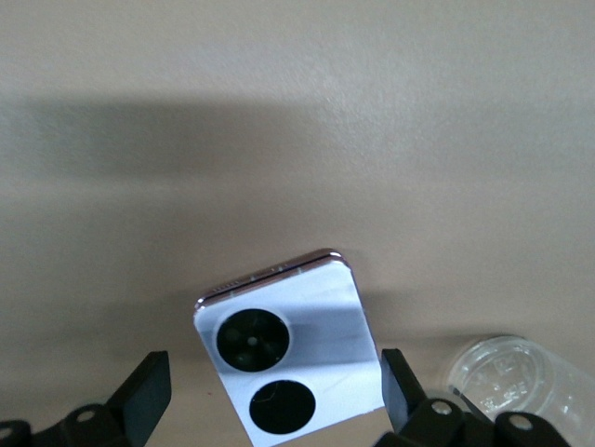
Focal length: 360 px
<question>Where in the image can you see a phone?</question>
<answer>(307, 326)</answer>
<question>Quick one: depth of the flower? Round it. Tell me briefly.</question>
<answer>The camera can't see the flower from here.</answer>
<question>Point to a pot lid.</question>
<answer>No pot lid in view, so I can't say.</answer>
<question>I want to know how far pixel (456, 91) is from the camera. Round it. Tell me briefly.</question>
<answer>From the viewpoint of this photo, pixel (456, 91) is 0.15 meters away.</answer>
